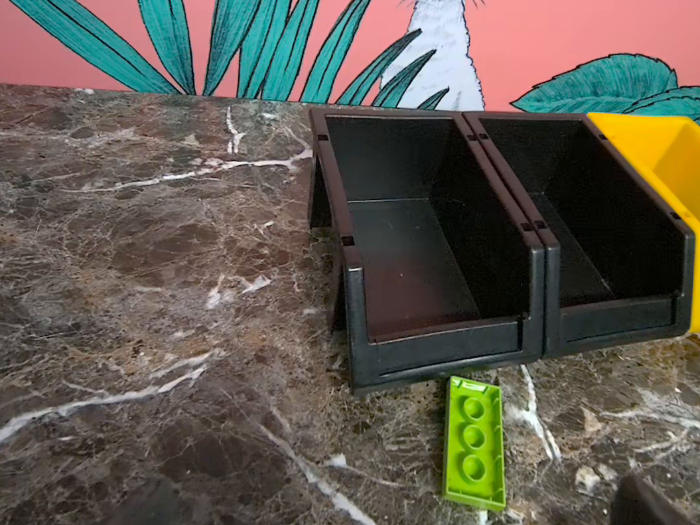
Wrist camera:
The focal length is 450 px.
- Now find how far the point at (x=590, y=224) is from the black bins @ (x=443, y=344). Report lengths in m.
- approx 0.200 m
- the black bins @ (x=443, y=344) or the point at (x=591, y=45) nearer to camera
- The nearer one is the black bins @ (x=443, y=344).
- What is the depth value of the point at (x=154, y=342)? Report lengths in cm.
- Roughly 28.2 cm from the viewpoint.
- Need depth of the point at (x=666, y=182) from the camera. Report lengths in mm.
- It's roughly 414 mm from the lens.
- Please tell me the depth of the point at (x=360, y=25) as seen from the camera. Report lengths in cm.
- That's 46.2 cm.
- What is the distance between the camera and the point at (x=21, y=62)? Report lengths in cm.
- It's 45.0 cm away.
